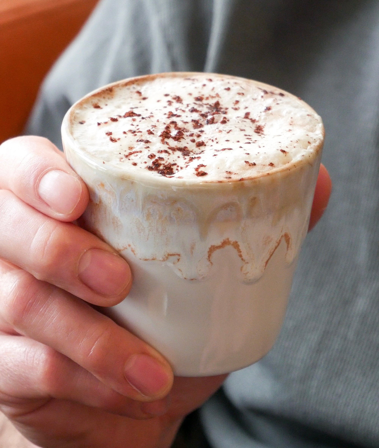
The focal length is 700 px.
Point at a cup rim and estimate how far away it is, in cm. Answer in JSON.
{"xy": [175, 181], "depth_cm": 20.8}
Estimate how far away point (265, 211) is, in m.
0.218
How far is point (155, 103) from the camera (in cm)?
25.6
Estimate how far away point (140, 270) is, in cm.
22.8
